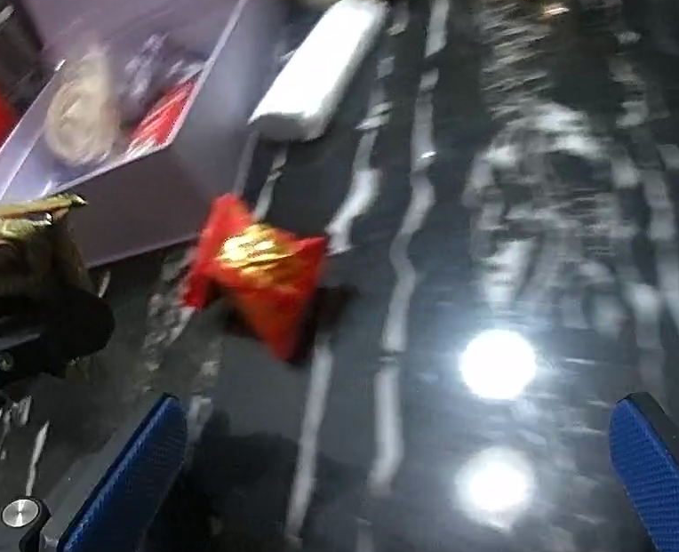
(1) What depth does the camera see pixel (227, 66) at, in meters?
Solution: Pixel (227, 66) sits about 0.300 m away.
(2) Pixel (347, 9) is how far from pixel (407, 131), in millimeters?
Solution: Best guess: 132 mm.
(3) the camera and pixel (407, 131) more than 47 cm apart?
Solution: No.
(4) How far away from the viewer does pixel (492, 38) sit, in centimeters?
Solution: Pixel (492, 38) sits about 29.6 cm away.
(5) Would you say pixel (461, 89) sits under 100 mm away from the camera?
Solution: No.
